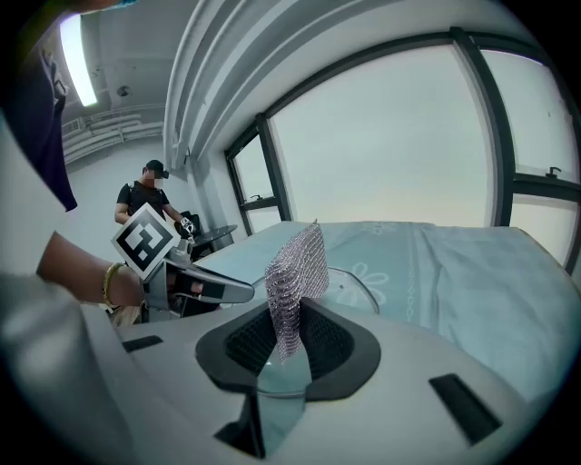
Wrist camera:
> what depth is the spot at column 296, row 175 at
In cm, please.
121.0 centimeters
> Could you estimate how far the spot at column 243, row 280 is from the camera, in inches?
15.8 inches
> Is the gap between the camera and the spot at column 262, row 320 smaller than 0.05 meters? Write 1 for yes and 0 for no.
0
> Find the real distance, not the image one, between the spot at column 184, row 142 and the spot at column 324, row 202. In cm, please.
198.3 centimeters
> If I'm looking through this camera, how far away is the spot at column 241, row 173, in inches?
70.4 inches
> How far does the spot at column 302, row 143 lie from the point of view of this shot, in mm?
1027 millimeters
